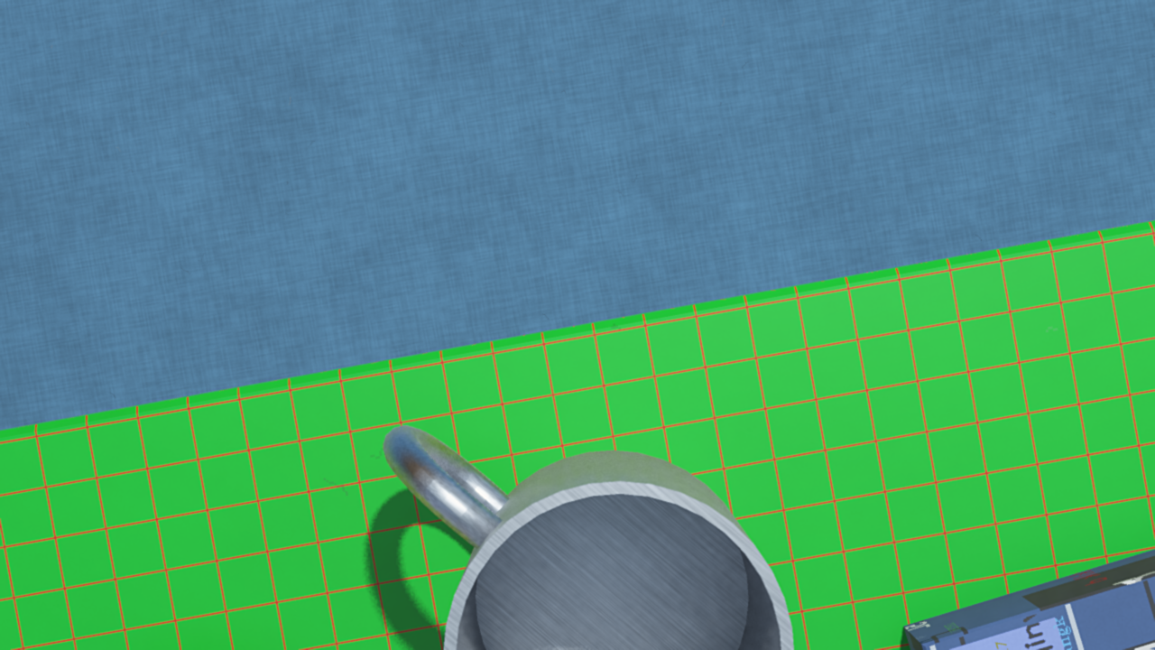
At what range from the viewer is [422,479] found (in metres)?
0.576

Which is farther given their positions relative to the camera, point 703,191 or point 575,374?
point 703,191

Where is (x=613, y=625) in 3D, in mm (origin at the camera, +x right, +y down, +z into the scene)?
(10, 87, 669)

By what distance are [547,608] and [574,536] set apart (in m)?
0.022

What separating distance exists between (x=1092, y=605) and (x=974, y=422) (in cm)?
6.6

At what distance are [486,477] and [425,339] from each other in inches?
37.36

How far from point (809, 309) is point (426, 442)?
126 mm

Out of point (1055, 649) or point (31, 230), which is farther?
point (31, 230)

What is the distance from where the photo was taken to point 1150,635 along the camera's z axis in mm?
636

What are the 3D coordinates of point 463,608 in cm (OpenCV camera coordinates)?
(-2.8, 6.9, 55.9)

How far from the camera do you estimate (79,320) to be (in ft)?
5.220

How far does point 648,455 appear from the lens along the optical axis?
671 millimetres

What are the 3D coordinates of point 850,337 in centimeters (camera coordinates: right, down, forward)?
(8.0, 0.4, 67.2)

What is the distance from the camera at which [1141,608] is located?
636 millimetres

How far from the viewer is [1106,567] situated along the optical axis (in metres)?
0.666

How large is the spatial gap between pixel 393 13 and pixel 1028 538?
0.992 meters

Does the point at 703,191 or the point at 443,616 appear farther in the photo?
the point at 703,191

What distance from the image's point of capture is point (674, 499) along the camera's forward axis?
0.558 metres

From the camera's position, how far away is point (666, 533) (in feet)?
2.192

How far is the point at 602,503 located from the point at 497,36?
95.6 centimetres

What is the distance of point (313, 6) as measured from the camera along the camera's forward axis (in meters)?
1.588
